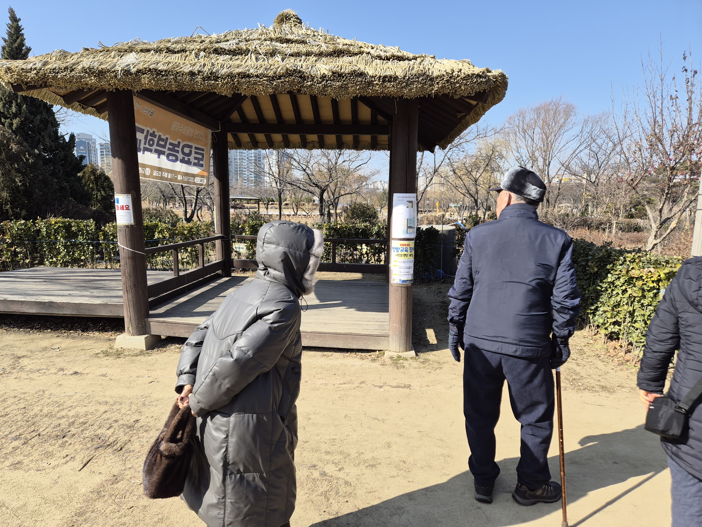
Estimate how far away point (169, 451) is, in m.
1.742
